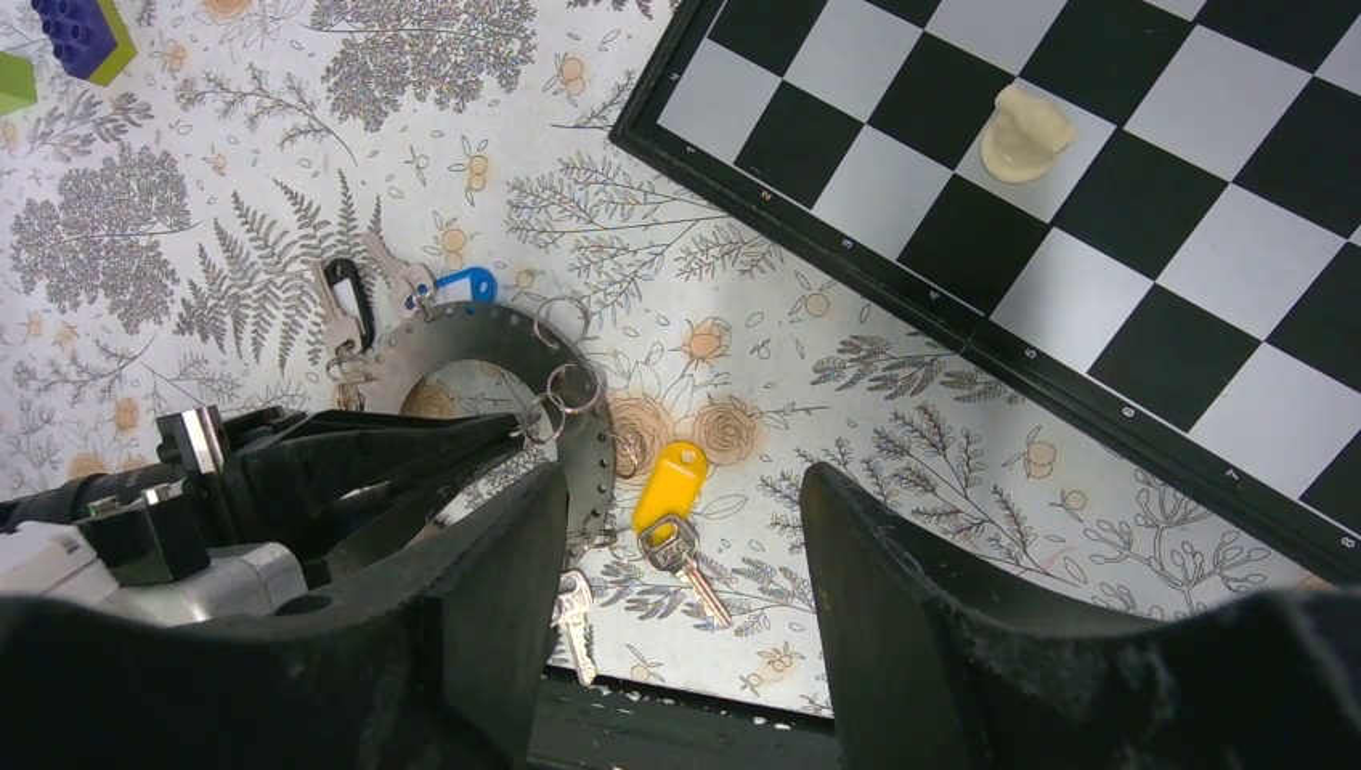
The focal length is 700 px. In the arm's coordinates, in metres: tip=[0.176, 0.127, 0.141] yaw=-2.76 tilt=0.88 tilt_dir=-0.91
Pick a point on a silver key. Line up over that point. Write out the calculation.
Silver key: pixel (573, 602)
Spot straight below the gripper: (798, 422)
Gap right in the image ≈ -0.101 m
Gap up in the image ≈ -0.083 m
Image right, in the arm's axes = (cos(yaw), sin(yaw)) = (cos(-2.76), sin(-2.76)) = (-0.928, -0.372)
Image up, in the arm's axes = (-sin(yaw), cos(yaw)) = (0.372, -0.928)
Move = gap right · image right + gap up · image up = -0.101 · (-0.928, -0.372) + (-0.083) · (0.372, -0.928) = (0.063, 0.115) m
Goal = tip + move = (0.176, 0.127) + (0.063, 0.115) = (0.239, 0.242) m
Length of the move = √(0.063² + 0.115²) = 0.131 m
Lined up already (within 0.02 m)? 0.131 ≥ 0.02, so no
